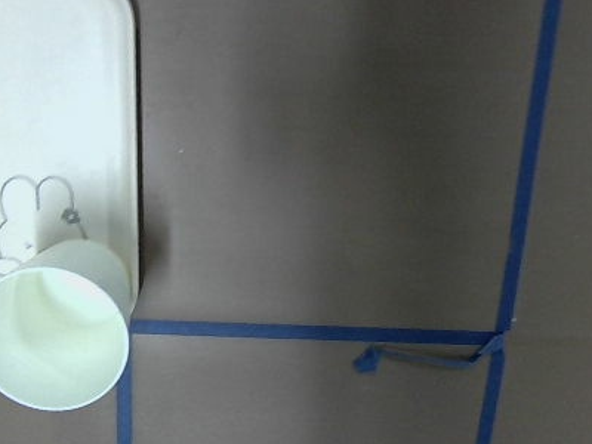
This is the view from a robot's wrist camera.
Tell me if the spot at [560, 267] is nearer to the camera than 24 centimetres.
Answer:
no
What distance is the spot at [333, 419] from the camera at? In cm, please. Number only.
Answer:
45.5
checking depth order, the spot at [259, 378] or the spot at [93, 354] nearer the camera?
Answer:
spot at [93, 354]
Check whether the distance from the camera to the spot at [409, 79] is below 20 centimetres.
Answer:
no
How far away from the viewer does the spot at [6, 91] sit? In cm, please. Number only.
Answer:
37.6
